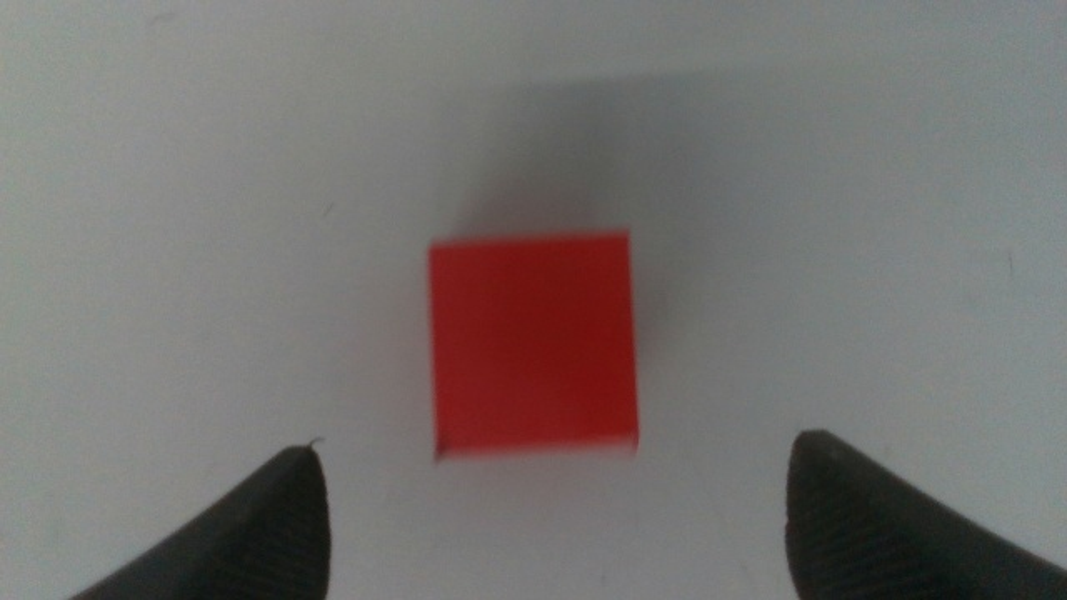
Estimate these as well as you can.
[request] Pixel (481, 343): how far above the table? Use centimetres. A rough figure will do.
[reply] 5 cm
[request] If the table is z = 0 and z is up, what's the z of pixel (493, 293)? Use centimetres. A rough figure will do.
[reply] 5 cm
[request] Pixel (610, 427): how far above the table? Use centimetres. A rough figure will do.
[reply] 6 cm
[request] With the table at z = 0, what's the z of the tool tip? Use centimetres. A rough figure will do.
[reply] 11 cm
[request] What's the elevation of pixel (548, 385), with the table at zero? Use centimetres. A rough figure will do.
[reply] 6 cm
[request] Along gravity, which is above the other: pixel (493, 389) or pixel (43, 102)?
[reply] pixel (493, 389)
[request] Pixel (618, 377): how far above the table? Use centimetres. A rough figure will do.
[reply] 6 cm
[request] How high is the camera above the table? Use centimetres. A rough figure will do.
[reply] 23 cm
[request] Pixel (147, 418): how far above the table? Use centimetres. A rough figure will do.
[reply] 0 cm
